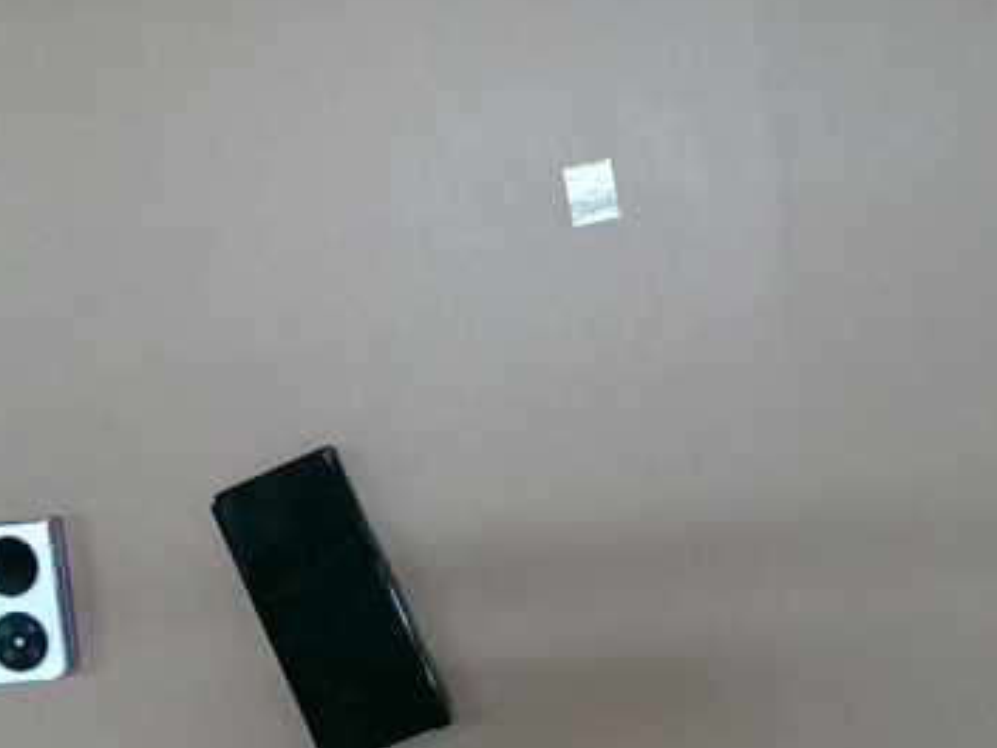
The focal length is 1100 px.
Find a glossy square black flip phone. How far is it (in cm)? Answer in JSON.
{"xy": [315, 570], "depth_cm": 56.2}
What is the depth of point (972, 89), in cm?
53.6
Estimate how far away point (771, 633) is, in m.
0.560
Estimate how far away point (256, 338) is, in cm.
56.6
